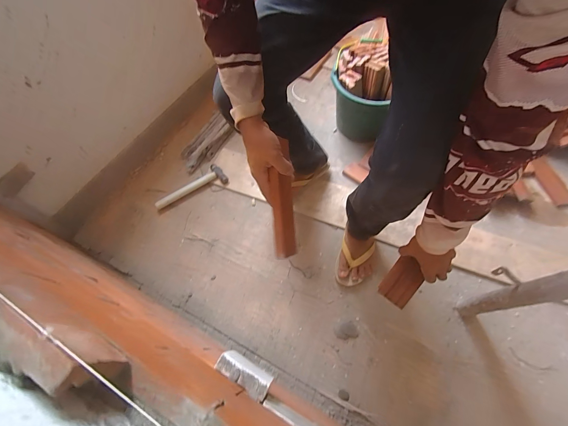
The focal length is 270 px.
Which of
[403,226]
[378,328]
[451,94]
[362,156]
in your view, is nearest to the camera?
[451,94]

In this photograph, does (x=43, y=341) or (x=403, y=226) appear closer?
(x=43, y=341)

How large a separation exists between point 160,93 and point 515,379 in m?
1.361

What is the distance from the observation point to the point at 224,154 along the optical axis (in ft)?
3.317

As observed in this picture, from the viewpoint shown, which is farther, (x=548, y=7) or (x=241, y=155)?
(x=241, y=155)

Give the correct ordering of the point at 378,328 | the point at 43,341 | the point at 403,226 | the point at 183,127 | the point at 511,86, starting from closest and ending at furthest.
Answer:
the point at 43,341 → the point at 511,86 → the point at 378,328 → the point at 403,226 → the point at 183,127

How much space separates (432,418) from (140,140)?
4.005 feet

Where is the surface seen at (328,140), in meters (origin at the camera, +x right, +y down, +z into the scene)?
(0.178, -0.286, 1.075)

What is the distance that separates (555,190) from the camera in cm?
89.7

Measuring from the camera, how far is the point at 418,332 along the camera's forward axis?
74.0 cm

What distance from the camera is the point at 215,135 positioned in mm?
1028

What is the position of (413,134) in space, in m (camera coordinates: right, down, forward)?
(0.202, -0.122, 0.424)

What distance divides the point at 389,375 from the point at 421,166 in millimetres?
562

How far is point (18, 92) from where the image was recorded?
0.637 m

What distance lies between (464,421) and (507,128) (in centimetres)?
69.4

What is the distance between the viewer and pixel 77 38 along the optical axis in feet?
2.238

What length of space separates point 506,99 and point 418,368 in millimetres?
682

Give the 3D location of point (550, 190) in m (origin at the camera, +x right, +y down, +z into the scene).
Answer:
(0.883, -0.075, 0.900)

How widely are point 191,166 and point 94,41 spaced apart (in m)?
0.424

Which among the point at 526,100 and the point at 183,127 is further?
the point at 183,127

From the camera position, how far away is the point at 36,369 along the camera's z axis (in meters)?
0.169

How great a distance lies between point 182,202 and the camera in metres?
0.949

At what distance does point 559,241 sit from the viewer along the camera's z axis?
846 millimetres
